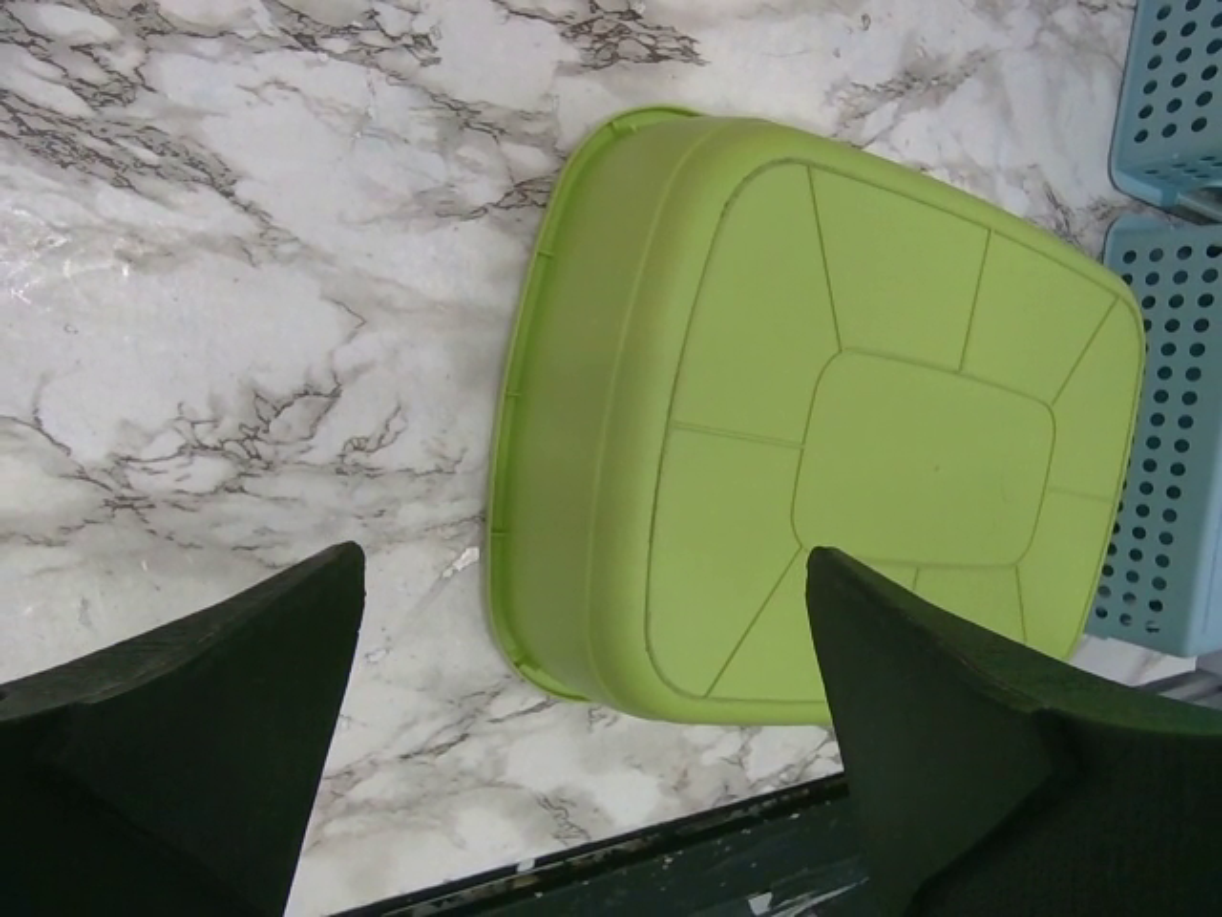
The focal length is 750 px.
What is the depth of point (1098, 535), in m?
0.406
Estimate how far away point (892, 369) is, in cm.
31.1
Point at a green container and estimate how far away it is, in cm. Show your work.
Location: (791, 344)
Edges: (749, 723), (872, 157)
Size in the image = sqrt((872 - 749)**2 + (723 - 157)**2) = 579 px
True size ~ 23.0 cm
Distance from the camera = focal length * true size / size in the image = 750 * 23.0 / 579 = 29.8 cm
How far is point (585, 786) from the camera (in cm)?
36.8
